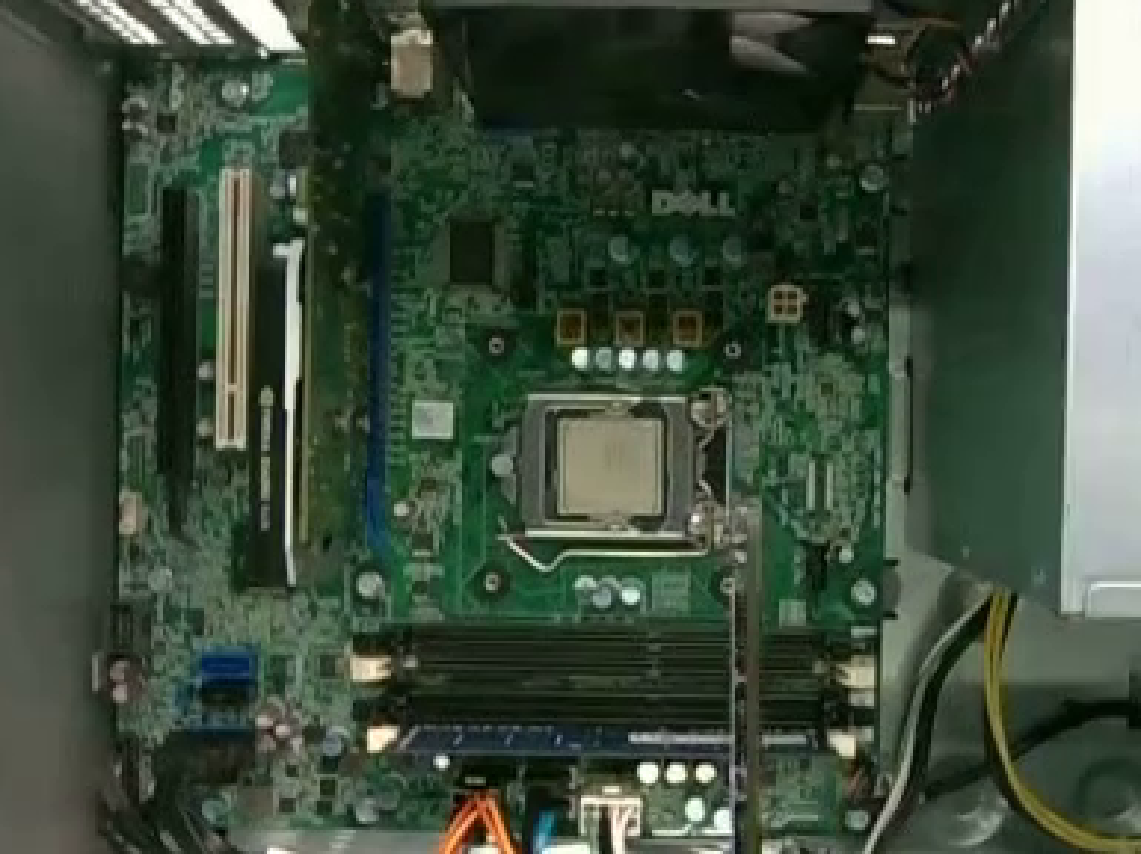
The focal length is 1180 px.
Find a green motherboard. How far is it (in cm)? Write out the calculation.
Location: (469, 386)
Opposite edges: (124, 427), (885, 451)
Size in pixels = √((885 - 124)² + (451 - 427)²) = 761 px
Physical size ≈ 24.0 cm
Depth = focal length × physical size / size in pixels = 1180 × 24.0 / 761 = 37.2 cm
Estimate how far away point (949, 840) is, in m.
0.382
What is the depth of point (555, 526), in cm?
36.7
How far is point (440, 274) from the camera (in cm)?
37.0
